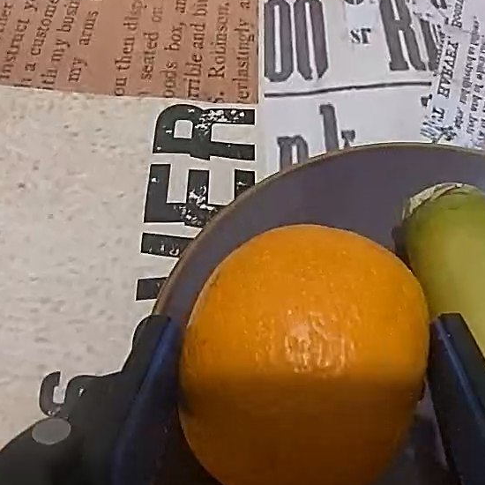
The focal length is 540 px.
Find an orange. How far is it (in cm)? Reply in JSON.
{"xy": [304, 354], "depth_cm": 9.6}
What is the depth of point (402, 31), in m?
0.254
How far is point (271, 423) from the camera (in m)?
0.093
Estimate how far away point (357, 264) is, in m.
0.111
